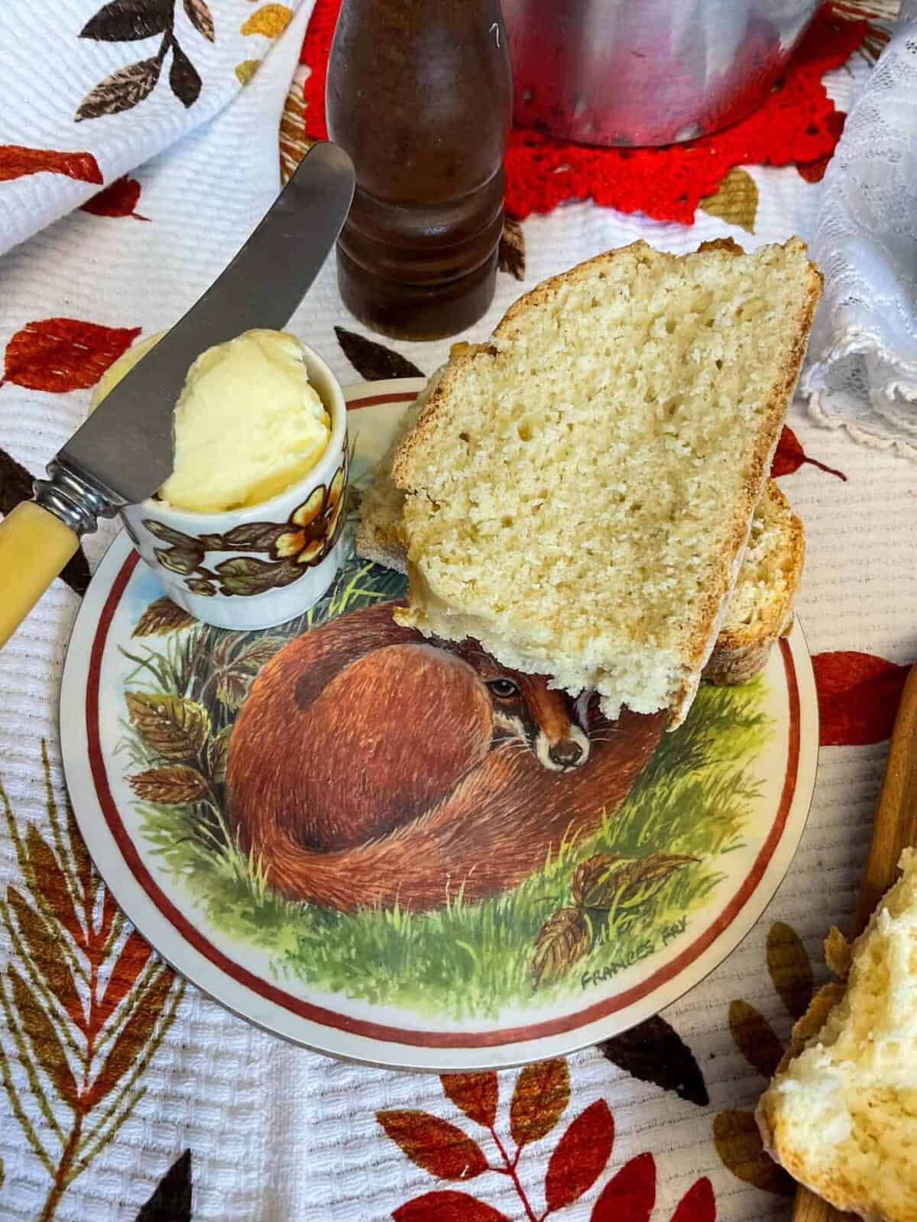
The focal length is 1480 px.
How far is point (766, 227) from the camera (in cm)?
46.7
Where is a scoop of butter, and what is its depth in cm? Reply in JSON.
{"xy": [238, 421], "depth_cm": 32.0}
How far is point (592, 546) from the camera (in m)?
0.348
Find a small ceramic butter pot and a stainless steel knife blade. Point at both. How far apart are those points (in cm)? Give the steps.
Small ceramic butter pot: at (256, 538), depth ~ 32.8 cm
Stainless steel knife blade: at (218, 315), depth ~ 34.5 cm
Gap in the image plane ~ 5.4 cm
Depth gap = 34.5 - 32.8 = 1.7 cm
Straight-line distance = sqrt(gap in the image plane**2 + depth gap**2) = sqrt(5.4**2 + 1.7**2) = 5.7 cm
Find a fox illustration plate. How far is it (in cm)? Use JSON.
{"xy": [416, 814], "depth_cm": 33.8}
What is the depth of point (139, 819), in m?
0.334
